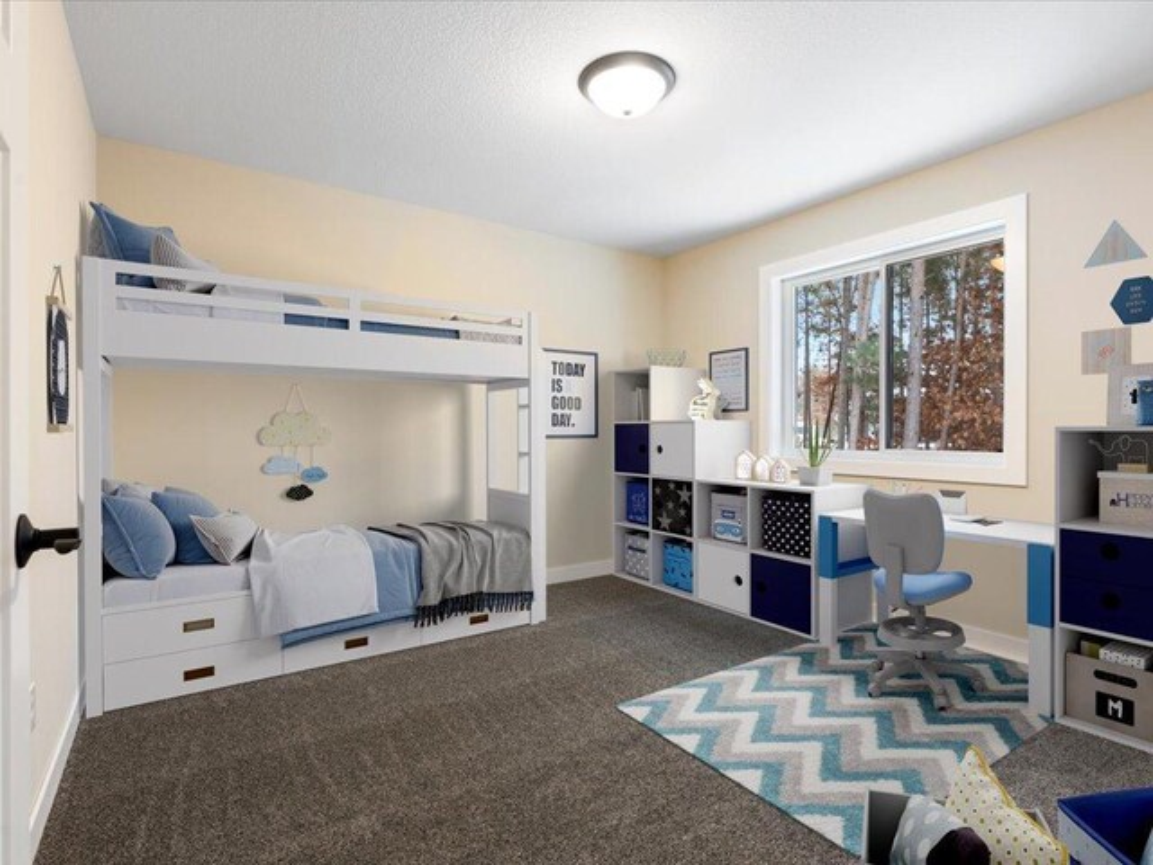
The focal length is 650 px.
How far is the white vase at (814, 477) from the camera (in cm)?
356.3
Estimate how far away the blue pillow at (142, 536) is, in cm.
257.4
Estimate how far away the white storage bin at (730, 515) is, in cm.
392.2
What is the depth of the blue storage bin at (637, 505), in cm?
461.7
